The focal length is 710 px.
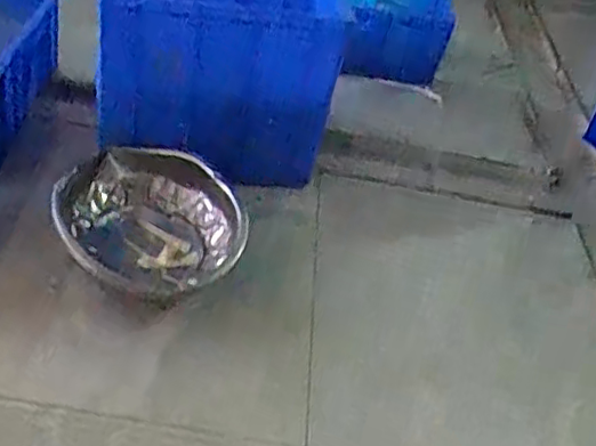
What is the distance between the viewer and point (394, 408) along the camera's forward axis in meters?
1.34

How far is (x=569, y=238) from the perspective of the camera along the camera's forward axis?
173.6cm

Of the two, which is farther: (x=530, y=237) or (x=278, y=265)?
(x=530, y=237)

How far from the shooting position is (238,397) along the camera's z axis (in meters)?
1.30

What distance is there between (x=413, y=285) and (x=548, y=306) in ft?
0.93

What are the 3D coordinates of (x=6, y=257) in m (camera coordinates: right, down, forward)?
(-0.605, 0.071, 1.441)

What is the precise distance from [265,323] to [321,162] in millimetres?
543

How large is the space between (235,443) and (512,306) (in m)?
0.66

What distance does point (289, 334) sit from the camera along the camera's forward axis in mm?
1423

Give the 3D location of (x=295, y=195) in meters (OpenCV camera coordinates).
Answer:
(-0.007, -0.064, 1.638)

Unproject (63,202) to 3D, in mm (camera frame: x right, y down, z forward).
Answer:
(-486, -42, 1441)

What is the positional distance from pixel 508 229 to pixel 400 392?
565 millimetres

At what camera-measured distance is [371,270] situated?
1587 mm

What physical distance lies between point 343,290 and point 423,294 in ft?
0.56

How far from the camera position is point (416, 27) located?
170.0 cm

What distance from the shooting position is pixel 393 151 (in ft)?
6.44

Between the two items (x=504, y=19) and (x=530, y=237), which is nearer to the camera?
(x=530, y=237)

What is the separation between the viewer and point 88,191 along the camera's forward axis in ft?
4.85

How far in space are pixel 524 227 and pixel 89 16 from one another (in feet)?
4.41

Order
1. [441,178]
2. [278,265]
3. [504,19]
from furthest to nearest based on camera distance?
[504,19]
[441,178]
[278,265]

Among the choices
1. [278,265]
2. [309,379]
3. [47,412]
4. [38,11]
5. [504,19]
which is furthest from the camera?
[504,19]

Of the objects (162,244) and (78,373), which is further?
(162,244)

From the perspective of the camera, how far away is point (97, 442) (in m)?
1.19
